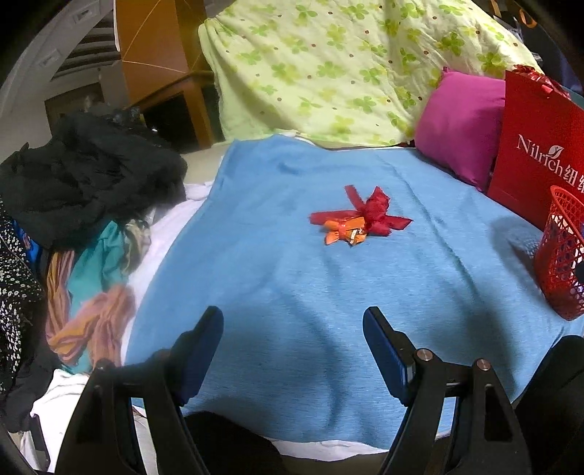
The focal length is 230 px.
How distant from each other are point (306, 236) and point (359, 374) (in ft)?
0.82

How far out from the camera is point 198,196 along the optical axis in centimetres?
63.5

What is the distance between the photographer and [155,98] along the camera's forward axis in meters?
0.72

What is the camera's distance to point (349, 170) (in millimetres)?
565

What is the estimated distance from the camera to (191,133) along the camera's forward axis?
0.87 meters

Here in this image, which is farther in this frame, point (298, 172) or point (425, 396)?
point (298, 172)

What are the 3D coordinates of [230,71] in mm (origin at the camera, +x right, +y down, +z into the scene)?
(-283, -825, 762)

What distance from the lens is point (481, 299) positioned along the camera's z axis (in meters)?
0.21

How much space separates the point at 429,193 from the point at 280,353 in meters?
0.44

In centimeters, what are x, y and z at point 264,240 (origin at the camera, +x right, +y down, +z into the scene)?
(-4.7, -1.7, 39.5)

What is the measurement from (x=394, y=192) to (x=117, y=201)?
67.4 cm

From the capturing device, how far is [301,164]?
0.63 metres

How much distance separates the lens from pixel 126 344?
0.891 feet

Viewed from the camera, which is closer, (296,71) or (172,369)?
(172,369)

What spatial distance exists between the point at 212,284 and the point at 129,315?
17.4 cm

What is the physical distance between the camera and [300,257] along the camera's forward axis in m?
0.35

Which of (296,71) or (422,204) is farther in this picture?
(296,71)
